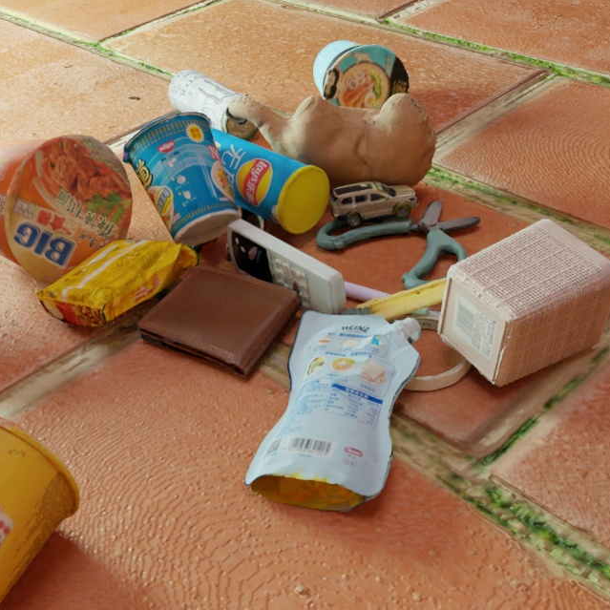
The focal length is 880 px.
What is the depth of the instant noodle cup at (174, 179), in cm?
87.9
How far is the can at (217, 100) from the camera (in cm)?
114.0
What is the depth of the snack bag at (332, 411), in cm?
68.6
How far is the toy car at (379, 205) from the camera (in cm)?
90.1
